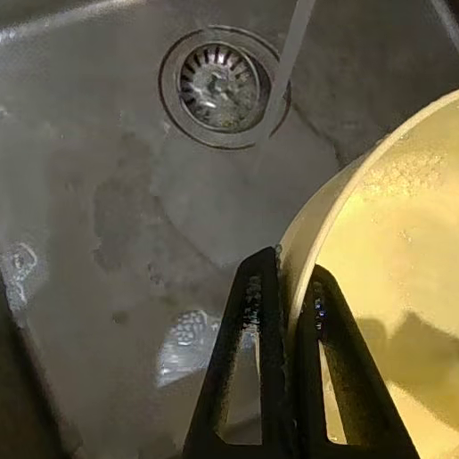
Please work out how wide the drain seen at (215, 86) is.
around 10.4cm

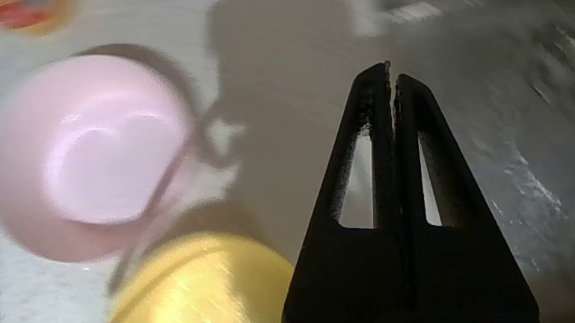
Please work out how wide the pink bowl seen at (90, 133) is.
around 12.1cm

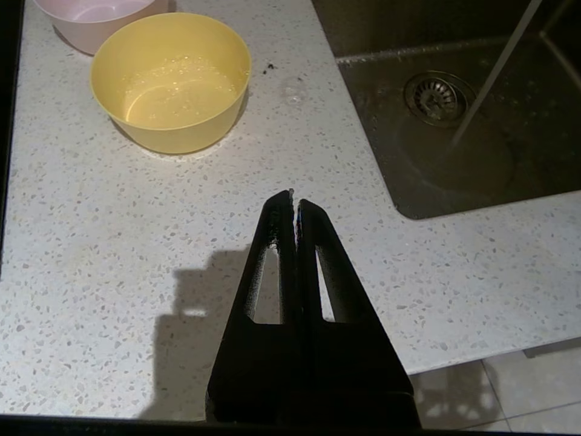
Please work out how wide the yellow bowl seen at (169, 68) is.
around 12.0cm

